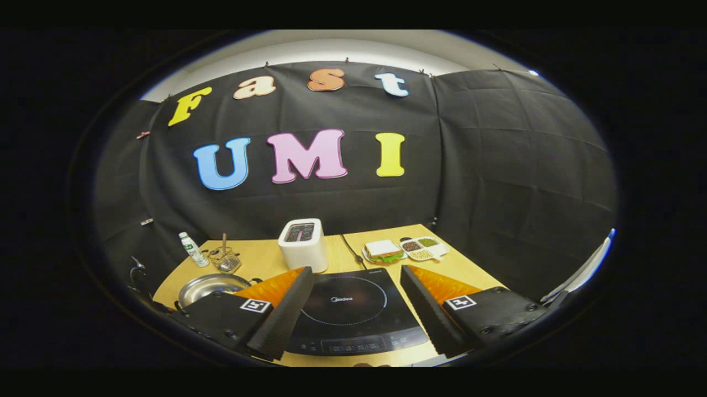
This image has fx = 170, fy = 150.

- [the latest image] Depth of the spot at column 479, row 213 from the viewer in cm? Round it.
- 68cm
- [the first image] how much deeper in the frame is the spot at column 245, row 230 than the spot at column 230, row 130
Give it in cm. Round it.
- 21cm
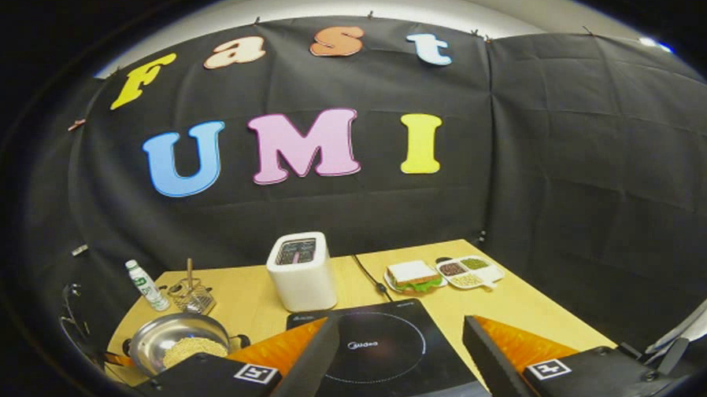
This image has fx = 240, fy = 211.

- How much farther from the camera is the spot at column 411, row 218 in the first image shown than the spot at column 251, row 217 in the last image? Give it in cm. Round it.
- 16cm
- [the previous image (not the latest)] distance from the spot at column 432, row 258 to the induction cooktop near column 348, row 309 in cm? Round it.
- 34cm
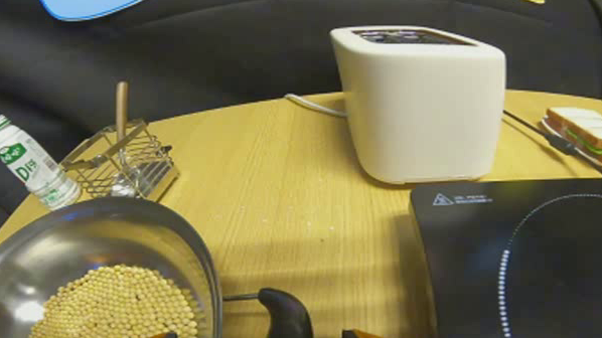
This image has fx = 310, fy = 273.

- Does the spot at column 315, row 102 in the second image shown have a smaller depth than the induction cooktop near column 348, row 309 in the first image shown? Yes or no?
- no
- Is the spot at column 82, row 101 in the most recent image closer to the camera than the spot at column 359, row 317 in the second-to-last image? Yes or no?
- no
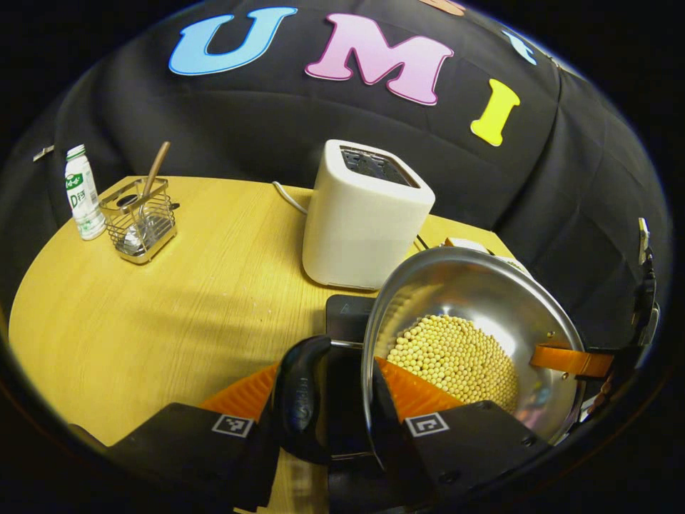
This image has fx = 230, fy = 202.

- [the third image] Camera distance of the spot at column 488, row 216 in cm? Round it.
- 18cm
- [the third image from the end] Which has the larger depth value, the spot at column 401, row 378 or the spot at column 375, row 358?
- the spot at column 375, row 358
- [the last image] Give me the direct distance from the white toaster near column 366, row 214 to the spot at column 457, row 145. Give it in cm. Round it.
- 58cm
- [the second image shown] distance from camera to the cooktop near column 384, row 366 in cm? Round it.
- 25cm
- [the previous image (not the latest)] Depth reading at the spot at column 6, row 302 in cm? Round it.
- 14cm
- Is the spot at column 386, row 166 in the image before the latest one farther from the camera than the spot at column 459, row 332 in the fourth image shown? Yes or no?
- yes
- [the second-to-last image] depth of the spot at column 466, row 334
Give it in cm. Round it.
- 11cm
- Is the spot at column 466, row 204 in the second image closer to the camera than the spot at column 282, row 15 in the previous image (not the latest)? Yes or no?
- no
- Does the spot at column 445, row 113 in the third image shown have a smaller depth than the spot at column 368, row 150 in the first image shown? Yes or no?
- yes
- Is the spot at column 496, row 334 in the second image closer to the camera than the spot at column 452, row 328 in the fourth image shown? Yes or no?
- yes
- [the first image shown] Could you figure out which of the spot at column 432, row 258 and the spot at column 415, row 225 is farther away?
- the spot at column 415, row 225
